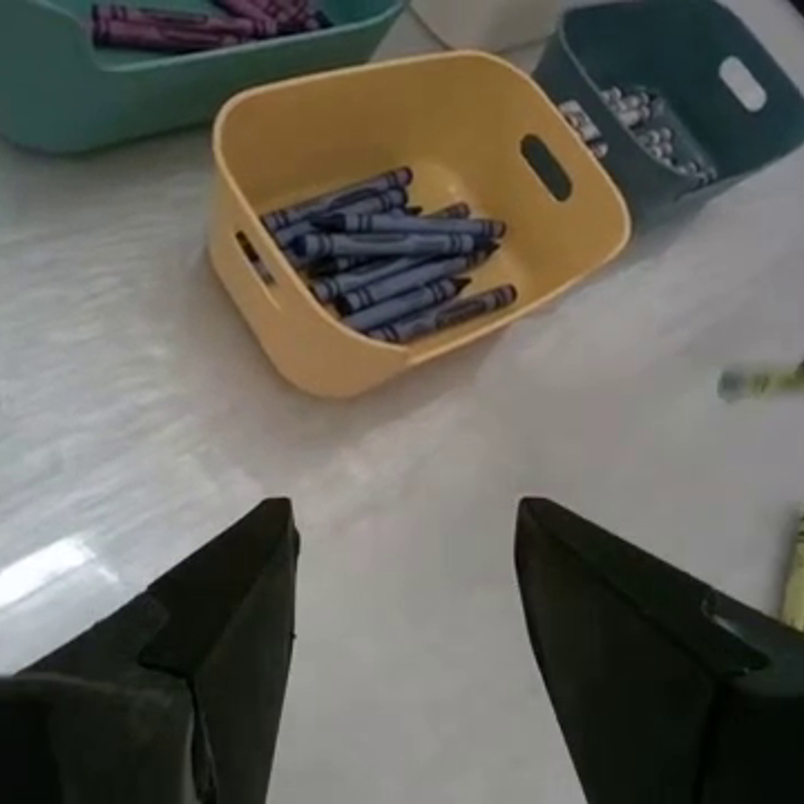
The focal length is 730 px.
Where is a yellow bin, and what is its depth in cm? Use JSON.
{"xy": [450, 115], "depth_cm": 31.5}
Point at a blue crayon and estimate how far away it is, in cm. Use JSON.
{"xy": [454, 313], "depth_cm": 30.4}
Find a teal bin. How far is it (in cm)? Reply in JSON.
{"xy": [72, 97], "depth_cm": 24.2}
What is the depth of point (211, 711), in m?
0.063
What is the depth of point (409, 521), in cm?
27.2
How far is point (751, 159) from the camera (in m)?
0.413
